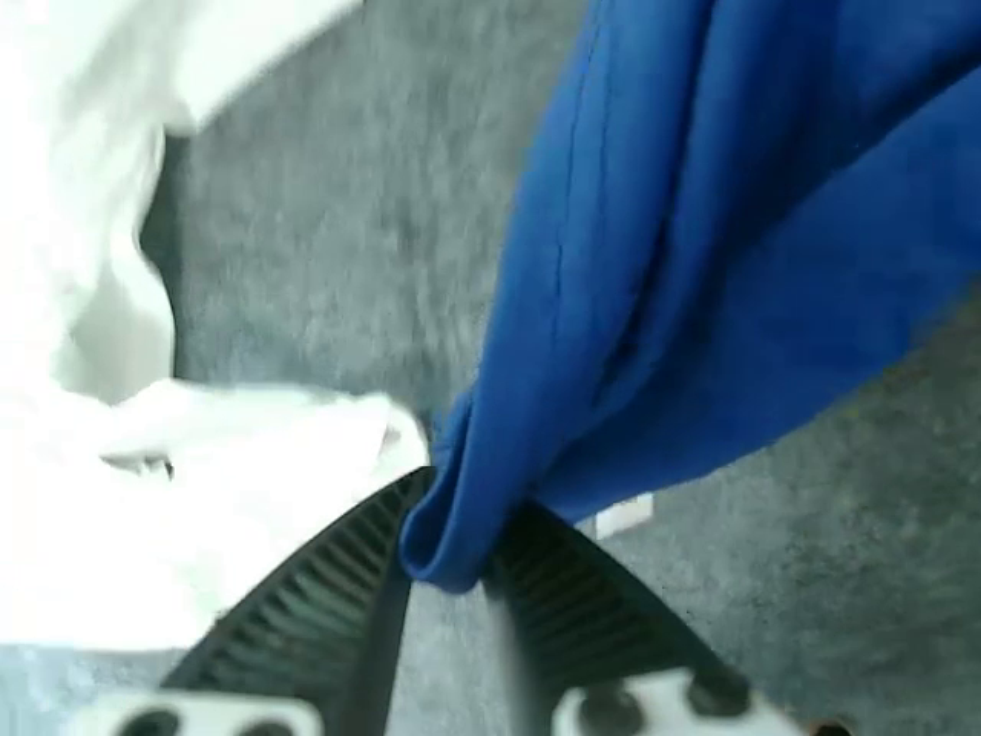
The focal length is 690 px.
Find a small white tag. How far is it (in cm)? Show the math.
Pixel: (624, 517)
Edge pixels: (597, 526), (651, 504)
Size in pixels = sqrt((651 - 597)^2 + (526 - 504)^2) = 58 px
Physical size ≈ 1.9 cm
Depth = focal length * physical size / size in pixels = 690 * 1.9 / 58 = 22.6 cm
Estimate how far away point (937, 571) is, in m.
0.218
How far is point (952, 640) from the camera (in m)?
0.220
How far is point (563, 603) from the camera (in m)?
0.098
